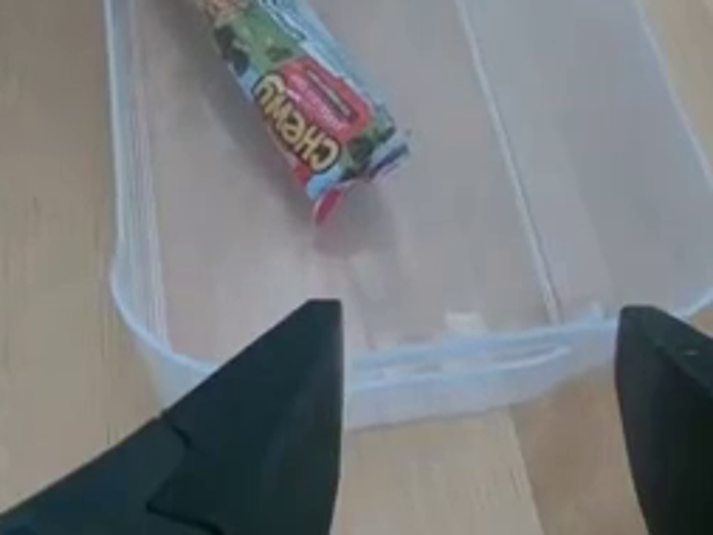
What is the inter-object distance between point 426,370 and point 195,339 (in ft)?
0.249

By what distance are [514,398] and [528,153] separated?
8.9cm

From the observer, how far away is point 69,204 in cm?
27.2

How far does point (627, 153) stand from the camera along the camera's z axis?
26.3 cm

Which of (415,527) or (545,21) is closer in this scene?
(415,527)

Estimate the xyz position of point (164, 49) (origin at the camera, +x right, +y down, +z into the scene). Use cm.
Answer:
(-6.3, -7.3, 30.0)

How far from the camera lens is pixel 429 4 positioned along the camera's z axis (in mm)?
331

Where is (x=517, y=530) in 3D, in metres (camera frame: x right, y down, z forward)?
(0.045, 0.072, 0.255)

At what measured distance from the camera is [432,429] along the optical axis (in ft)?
0.862

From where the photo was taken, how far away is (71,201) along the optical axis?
0.895 ft

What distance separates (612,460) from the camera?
269 millimetres

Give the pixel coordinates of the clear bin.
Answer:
(610, 237)

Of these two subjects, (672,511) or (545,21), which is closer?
(672,511)

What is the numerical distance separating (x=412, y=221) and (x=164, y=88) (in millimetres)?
91

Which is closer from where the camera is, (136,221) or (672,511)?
(672,511)

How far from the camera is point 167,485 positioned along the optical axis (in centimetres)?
6.6

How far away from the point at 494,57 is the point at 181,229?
131 mm

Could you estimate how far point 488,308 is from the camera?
0.282m
